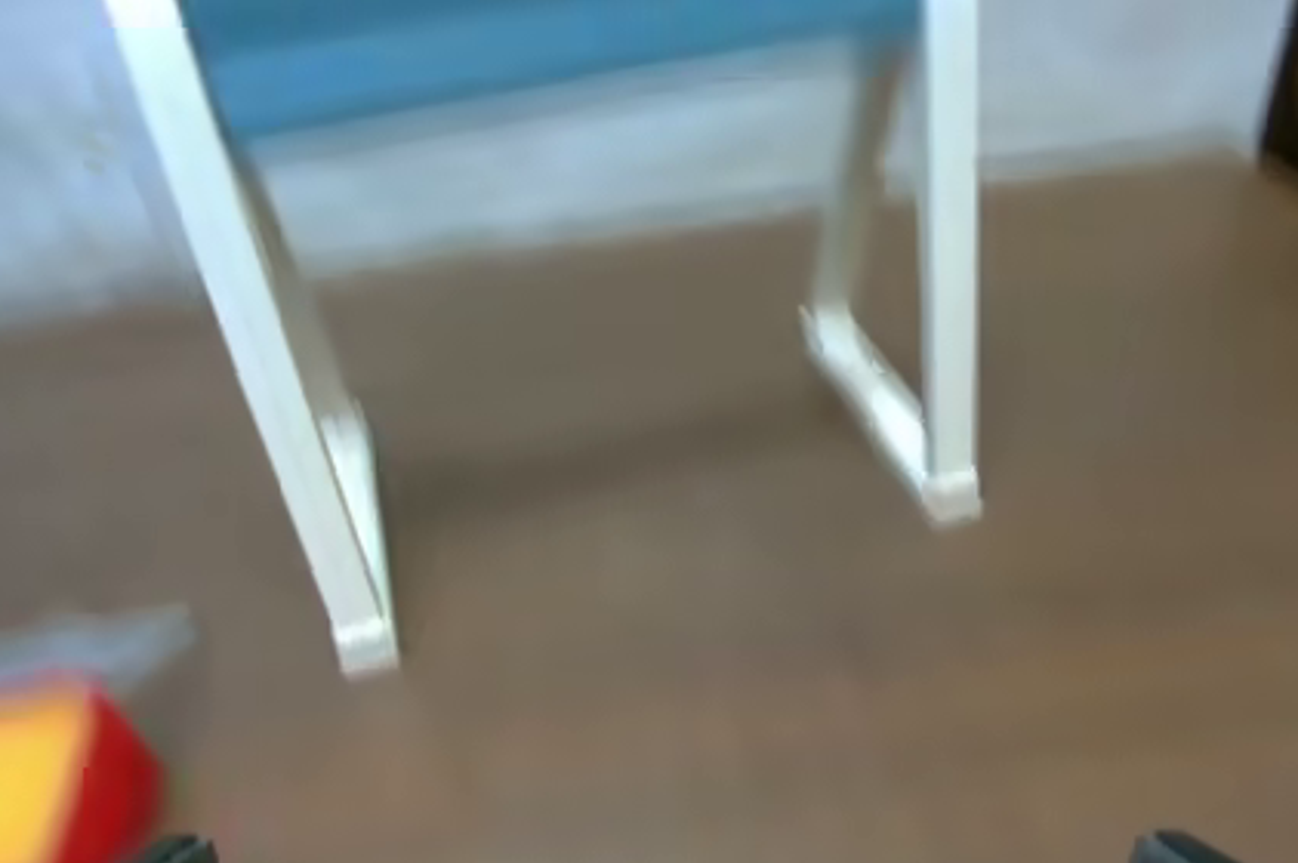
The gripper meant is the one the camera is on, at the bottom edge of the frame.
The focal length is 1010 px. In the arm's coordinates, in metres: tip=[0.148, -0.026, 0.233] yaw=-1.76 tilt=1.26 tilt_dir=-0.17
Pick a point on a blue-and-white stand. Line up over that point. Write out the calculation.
Blue-and-white stand: pixel (553, 41)
Spot straight below the gripper: below the image
Offset right in the image ≈ -0.050 m
Offset up in the image ≈ 0.323 m
Image right, in the arm's axes = (cos(yaw), sin(yaw)) = (cos(-1.76), sin(-1.76)) = (-0.188, -0.982)
Image up, in the arm's axes = (-sin(yaw), cos(yaw)) = (0.982, -0.188)
Move = offset right × image right + offset up × image up = -0.050 × (-0.188, -0.982) + 0.323 × (0.982, -0.188) = (0.327, -0.012) m
New position = tip + move = (0.148, -0.026) + (0.327, -0.012) = (0.475, -0.038) m
Distance to move = √(0.327² + (-0.012)²) = 0.327 m
Lined up already (within 0.02 m)? 0.327 ≥ 0.02, so no
